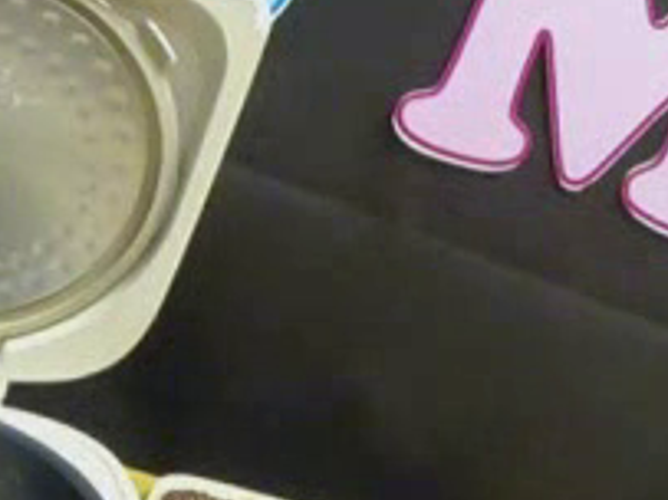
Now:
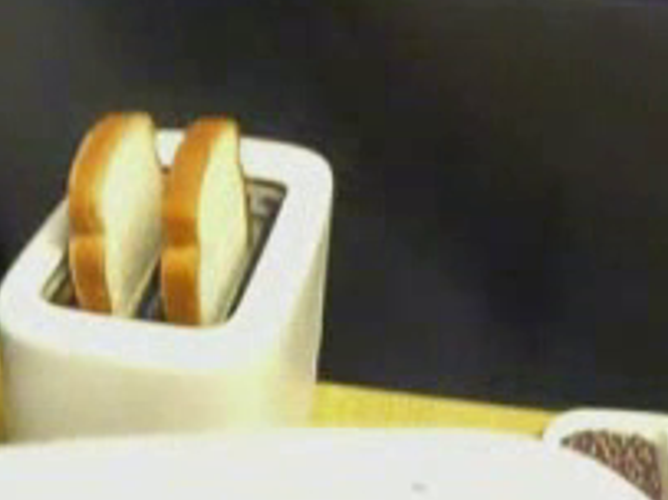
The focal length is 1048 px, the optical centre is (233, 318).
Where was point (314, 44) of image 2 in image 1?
hidden
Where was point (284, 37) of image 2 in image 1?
hidden
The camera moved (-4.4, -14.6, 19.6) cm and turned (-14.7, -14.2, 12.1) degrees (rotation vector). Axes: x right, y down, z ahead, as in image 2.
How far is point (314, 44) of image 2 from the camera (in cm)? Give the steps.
Match in image 1: hidden, so can't triangulate
Depth ≈ 57.6 cm
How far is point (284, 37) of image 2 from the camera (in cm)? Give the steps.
Match in image 1: hidden, so can't triangulate
Depth ≈ 57.8 cm
